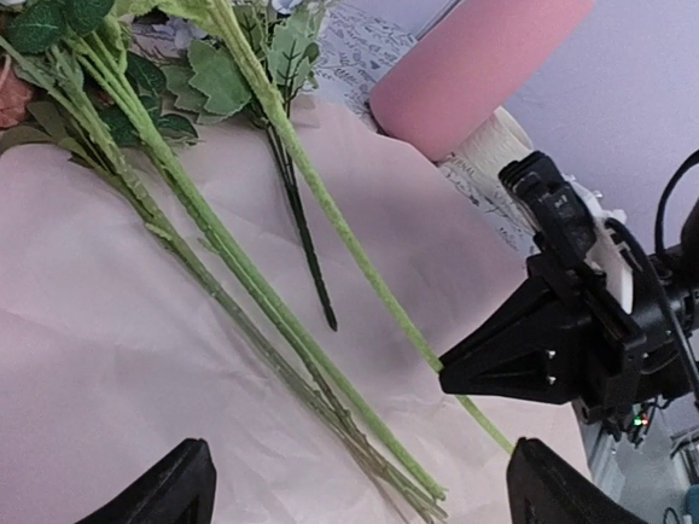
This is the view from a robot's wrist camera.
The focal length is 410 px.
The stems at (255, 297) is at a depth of 22.5 cm.
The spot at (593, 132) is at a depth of 65.0 cm.
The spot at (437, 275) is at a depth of 36.5 cm.
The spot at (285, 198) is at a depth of 28.8 cm.
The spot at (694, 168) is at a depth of 53.2 cm.
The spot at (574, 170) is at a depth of 69.2 cm.
